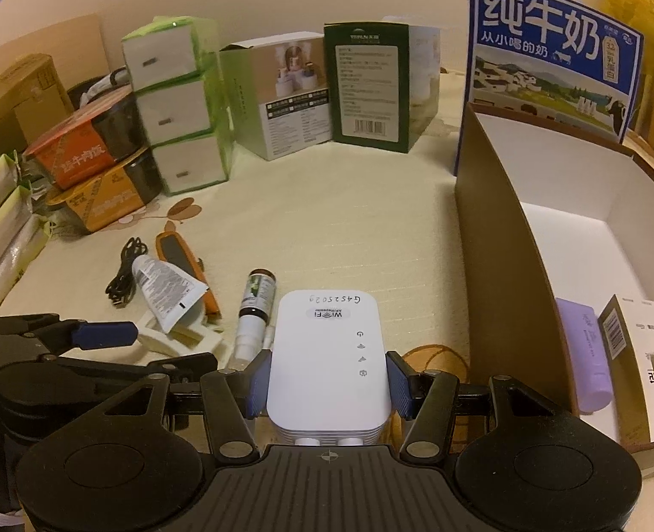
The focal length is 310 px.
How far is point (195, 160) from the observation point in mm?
401

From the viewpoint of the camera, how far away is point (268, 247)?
1.043ft

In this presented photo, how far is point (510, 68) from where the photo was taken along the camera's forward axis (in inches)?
10.71

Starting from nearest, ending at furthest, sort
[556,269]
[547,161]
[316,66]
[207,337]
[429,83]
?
[207,337] → [556,269] → [547,161] → [316,66] → [429,83]

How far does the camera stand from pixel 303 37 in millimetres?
377

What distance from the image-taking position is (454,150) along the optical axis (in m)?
0.462

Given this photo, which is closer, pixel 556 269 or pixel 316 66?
pixel 556 269

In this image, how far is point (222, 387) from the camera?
0.275 feet

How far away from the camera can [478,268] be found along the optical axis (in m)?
0.223

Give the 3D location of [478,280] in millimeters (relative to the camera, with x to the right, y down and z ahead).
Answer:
(114, 10, 223)

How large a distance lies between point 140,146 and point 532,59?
52.0cm

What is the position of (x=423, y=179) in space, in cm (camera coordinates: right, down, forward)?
(12.7, -11.5, 39.7)

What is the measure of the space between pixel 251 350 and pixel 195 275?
102mm

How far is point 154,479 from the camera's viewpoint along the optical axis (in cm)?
4.2

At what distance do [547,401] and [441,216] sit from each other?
292 millimetres

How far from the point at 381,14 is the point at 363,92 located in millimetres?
723

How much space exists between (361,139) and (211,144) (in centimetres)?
22.9

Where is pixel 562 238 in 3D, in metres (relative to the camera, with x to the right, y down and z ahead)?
(0.273, -0.036, 0.296)

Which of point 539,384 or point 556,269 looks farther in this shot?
point 556,269

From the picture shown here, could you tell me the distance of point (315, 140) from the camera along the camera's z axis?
49.3 cm

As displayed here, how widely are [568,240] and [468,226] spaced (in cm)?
14.8

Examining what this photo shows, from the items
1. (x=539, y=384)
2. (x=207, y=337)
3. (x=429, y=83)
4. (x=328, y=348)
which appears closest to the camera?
(x=539, y=384)

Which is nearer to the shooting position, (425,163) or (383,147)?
(425,163)
